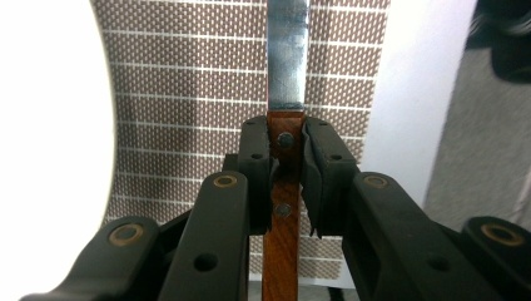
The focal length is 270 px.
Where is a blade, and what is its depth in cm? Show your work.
Position in the image: (281, 72)
Edges: (267, 55), (306, 55)
Apparent size = 306 − 267 = 39 px
Physical size ≈ 1.3 cm
Distance = focal length × physical size / apparent size = 270 × 1.3 / 39 = 9.0 cm
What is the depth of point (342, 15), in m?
0.10
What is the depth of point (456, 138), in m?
0.86
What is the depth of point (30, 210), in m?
0.12
